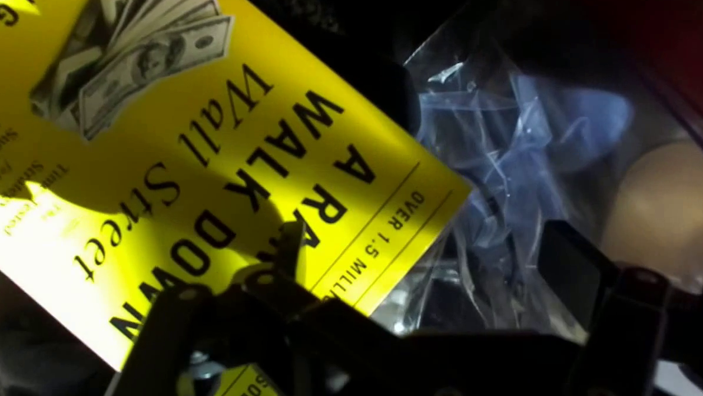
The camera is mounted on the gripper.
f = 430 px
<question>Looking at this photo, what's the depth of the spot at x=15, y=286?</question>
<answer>approx. 229 mm</answer>
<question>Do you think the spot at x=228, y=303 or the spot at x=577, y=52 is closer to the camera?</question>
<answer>the spot at x=228, y=303</answer>
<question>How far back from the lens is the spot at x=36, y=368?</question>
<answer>approx. 208 mm</answer>
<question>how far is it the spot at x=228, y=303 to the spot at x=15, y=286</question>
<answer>approx. 189 mm</answer>
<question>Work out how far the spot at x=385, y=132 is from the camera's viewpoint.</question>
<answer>approx. 164 mm</answer>
